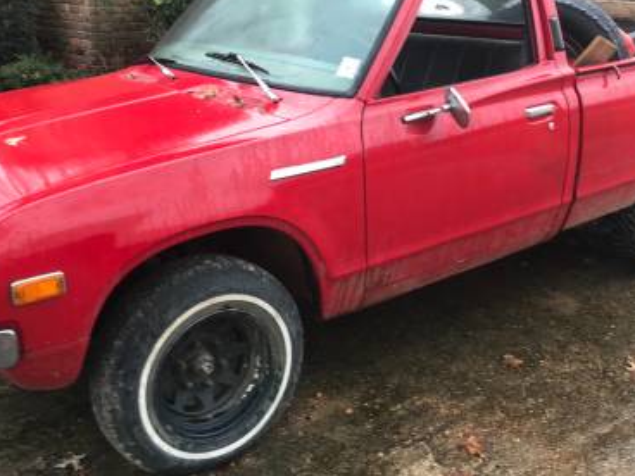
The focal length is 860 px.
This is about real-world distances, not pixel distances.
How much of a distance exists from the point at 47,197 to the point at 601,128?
258cm

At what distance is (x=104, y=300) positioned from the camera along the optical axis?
264cm

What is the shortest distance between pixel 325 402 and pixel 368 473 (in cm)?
51

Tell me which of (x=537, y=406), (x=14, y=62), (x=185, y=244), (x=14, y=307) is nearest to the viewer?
(x=14, y=307)

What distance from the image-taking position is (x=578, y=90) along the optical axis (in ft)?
12.5

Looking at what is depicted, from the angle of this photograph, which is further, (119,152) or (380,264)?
(380,264)

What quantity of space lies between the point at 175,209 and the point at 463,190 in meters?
1.27

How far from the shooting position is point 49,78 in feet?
25.1

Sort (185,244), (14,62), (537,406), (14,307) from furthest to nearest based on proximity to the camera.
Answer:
(14,62) → (537,406) → (185,244) → (14,307)

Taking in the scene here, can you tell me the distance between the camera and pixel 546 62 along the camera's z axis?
376 centimetres

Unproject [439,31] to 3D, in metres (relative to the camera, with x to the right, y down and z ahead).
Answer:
(0.57, -0.97, 3.96)

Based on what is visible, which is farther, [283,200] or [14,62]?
[14,62]

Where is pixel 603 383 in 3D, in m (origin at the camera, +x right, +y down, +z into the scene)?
(1.20, 0.61, 3.61)

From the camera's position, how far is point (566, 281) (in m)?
4.68

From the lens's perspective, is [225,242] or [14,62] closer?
[225,242]

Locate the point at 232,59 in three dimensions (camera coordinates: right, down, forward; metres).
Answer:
(-0.35, -0.74, 3.52)

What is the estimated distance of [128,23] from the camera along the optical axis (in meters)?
7.90

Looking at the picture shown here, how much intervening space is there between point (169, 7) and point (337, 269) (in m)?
5.11

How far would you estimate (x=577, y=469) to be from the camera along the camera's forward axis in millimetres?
3022

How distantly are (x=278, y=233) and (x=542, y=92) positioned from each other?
143 centimetres

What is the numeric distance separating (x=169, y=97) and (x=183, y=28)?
76 cm

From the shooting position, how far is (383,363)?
3.80 meters

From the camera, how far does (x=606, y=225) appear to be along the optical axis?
466 cm
